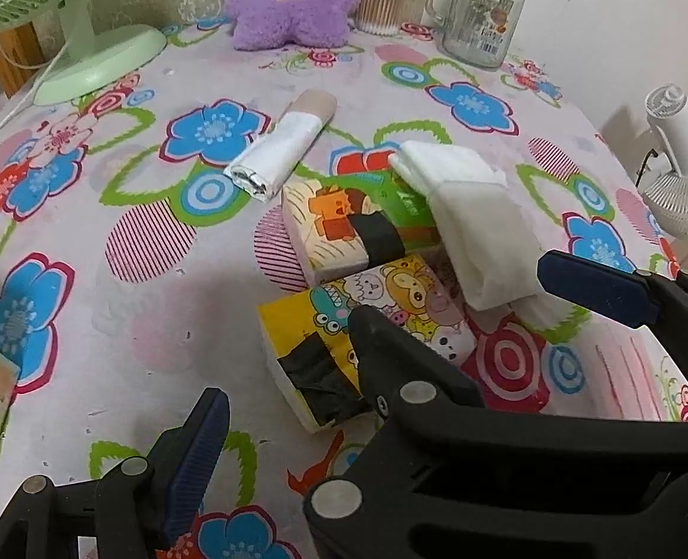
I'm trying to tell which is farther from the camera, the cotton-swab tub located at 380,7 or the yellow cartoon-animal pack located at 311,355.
cotton-swab tub

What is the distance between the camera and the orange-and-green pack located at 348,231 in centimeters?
16

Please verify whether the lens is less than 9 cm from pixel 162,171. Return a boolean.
False

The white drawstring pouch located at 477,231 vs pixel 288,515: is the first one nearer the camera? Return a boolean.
False

